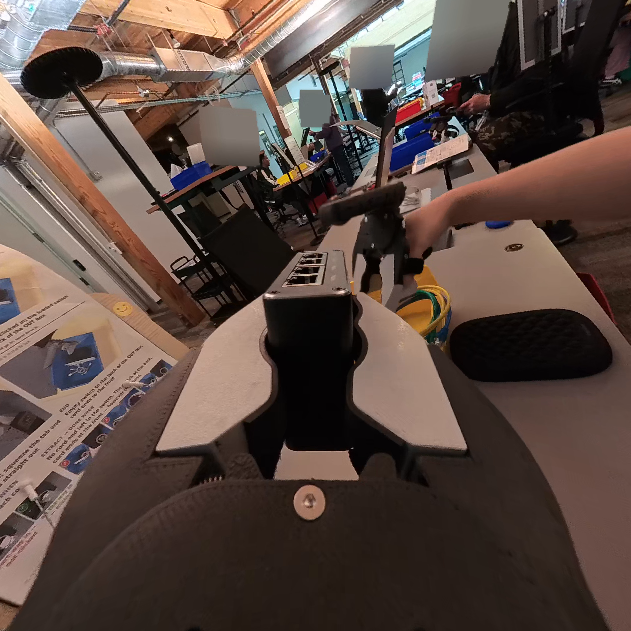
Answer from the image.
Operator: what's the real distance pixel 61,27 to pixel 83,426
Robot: 3504mm
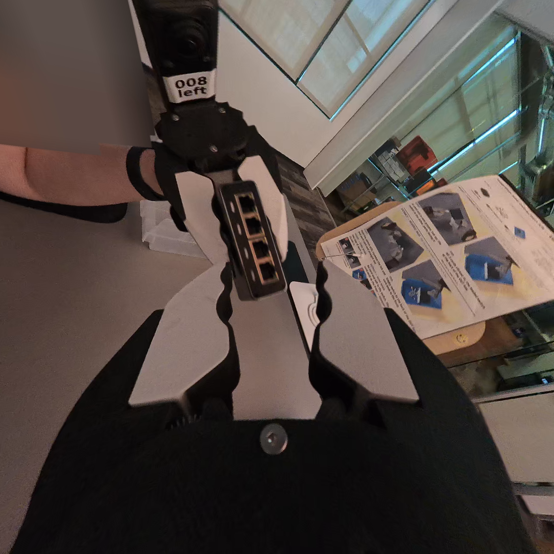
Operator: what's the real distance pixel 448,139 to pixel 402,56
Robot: 2178mm
